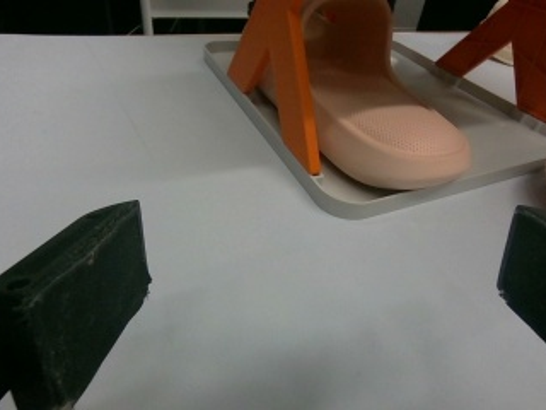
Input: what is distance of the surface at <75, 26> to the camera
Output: 148.6cm.
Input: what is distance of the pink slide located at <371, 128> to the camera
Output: 21.0cm.
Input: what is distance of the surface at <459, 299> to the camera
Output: 17.0cm.
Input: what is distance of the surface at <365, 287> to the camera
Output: 17.1cm.
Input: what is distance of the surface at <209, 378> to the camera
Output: 13.4cm.
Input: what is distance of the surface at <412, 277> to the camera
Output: 17.8cm.
